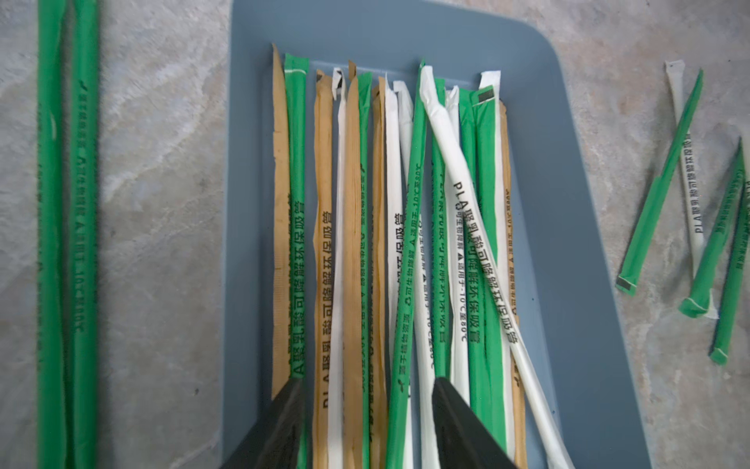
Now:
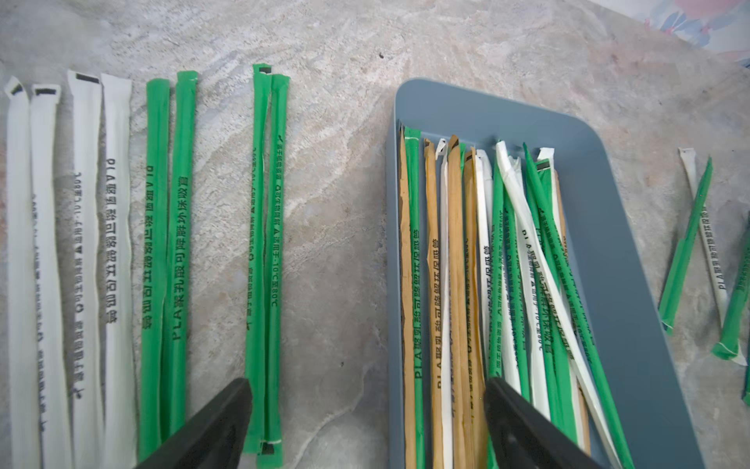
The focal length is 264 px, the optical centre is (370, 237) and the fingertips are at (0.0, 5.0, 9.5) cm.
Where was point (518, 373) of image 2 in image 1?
[434, 372]
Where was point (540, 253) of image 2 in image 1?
[477, 212]
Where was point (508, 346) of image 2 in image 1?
[422, 340]
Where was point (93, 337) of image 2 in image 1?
out of view
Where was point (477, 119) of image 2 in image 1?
[391, 36]
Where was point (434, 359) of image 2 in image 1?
[320, 372]
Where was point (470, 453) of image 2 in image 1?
out of view
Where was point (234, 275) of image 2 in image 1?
[22, 293]
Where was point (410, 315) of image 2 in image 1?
[286, 320]
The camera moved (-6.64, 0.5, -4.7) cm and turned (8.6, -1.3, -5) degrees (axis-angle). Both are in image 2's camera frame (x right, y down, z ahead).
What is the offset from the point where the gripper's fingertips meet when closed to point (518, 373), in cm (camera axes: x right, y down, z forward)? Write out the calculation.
Same point in image 1: (434, 372)
Lens distortion: small
With the camera's turn undone = (434, 372) rotated by (-8.6, 1.3, 5) degrees = (432, 434)
Shift in x = 432 - 518 = -86 px
Pixels from centre = 432 - 370 = 62 px
Depth = (focal length * move right - pixels from centre * move ahead) / shift = (264 * (-6.64) - 62 * (-4.7)) / (-86) = (-1752.96 - (-291.4)) / (-86) = -1461.56 / (-86) = 17.0 cm
Right of the camera ~ 9.6 cm
Down from the camera ~ 8.2 cm
From the fingertips = (right, down, depth) - fingertips = (9.6, 8.2, 17.0) - (0.0, 5.0, 9.5) = (9.6, 3.2, 7.5) cm
Would closing now pinch that exact spot? no
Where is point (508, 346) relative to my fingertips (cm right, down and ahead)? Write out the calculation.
Same point in image 1: (422, 340)
Lens distortion: small
With the camera's turn undone = (422, 340) rotated by (-8.6, 1.3, 5) degrees = (421, 394)
Shift in x = 421 - 508 = -87 px
Pixels from centre = 421 - 370 = 51 px
Depth = (focal length * move right - pixels from centre * move ahead) / shift = (264 * (-6.64) - 51 * (-4.7)) / (-87) = (-1752.96 - (-239.7)) / (-87) = -1513.26 / (-87) = 17.4 cm
Right of the camera ~ 9.1 cm
Down from the camera ~ 6.7 cm
From the fingertips = (right, down, depth) - fingertips = (9.1, 6.7, 17.4) - (0.0, 5.0, 9.5) = (9.1, 1.7, 7.9) cm
Would closing now pinch that exact spot? no
